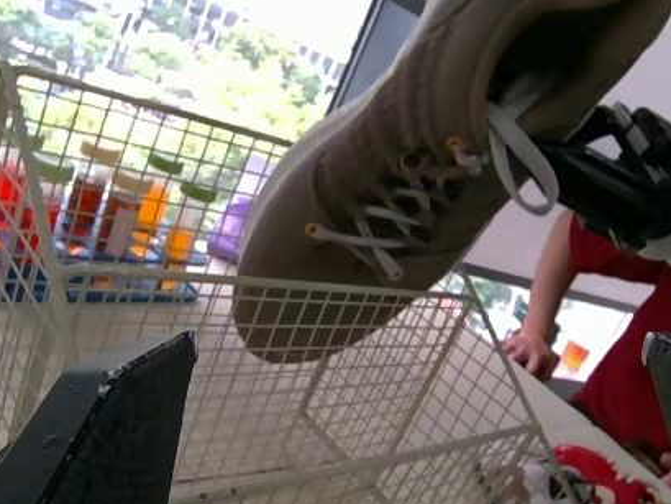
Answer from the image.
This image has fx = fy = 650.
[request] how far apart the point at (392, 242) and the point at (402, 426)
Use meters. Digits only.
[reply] 0.188
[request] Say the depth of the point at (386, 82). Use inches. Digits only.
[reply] 9.8
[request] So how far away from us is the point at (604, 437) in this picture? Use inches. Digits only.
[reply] 28.9
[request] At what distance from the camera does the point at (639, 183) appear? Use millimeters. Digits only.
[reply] 310
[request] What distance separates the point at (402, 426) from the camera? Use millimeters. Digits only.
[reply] 429
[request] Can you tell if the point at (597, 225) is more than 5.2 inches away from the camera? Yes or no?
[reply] yes
